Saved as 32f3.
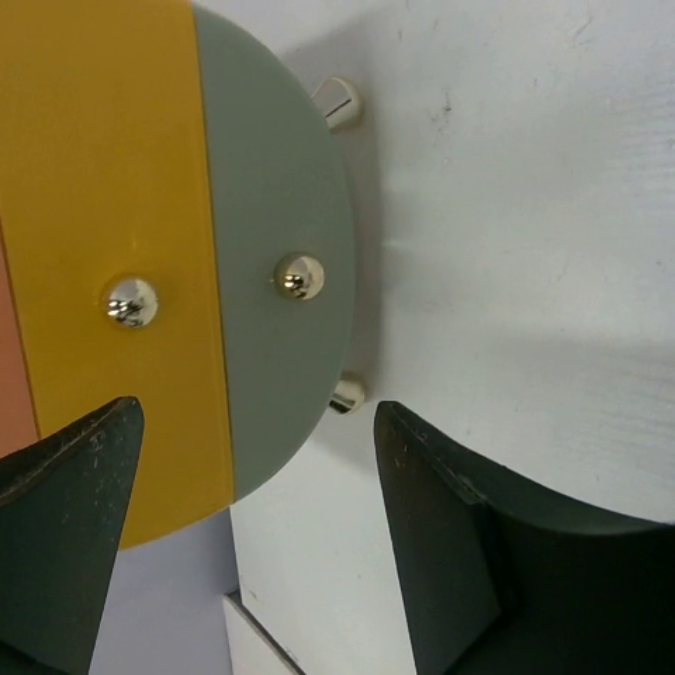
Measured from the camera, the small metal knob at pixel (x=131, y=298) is 7.8 in away.
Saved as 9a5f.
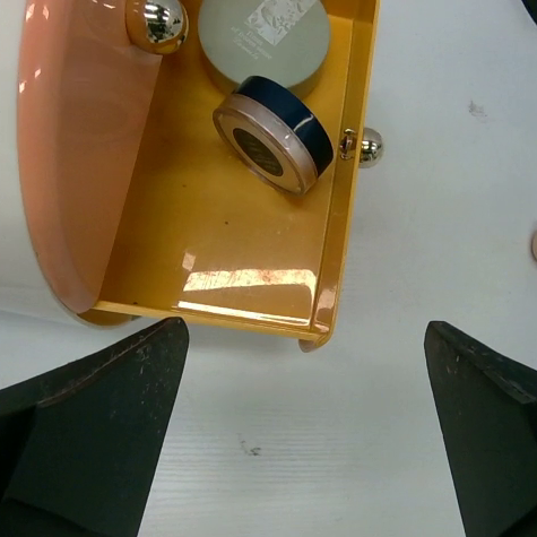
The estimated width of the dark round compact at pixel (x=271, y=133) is 2.3 in.
